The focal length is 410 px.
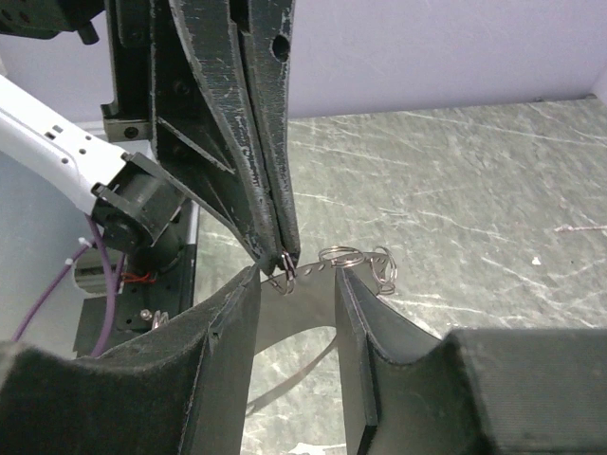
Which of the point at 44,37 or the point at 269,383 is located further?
the point at 269,383

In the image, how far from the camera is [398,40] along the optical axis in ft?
2.087

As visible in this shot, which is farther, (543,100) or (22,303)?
(543,100)

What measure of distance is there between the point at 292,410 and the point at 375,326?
37.0 centimetres

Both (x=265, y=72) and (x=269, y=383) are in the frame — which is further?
(x=269, y=383)

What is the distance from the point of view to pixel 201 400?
0.071 metres

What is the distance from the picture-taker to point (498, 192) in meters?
0.590

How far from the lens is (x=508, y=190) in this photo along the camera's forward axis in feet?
1.947

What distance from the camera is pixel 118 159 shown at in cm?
41.5

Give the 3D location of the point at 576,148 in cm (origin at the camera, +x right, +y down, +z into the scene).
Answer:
(43.8, -12.7, 64.4)

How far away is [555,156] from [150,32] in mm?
662

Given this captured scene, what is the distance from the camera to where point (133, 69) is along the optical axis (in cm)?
16.8

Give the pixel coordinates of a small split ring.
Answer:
(286, 273)

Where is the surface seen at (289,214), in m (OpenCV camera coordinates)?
(-0.005, -0.005, 0.147)

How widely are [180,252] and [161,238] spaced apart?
5.5cm

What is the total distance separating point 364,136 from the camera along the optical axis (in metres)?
0.671

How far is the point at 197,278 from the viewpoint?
1.692 ft

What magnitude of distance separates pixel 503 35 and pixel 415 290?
1.491 ft
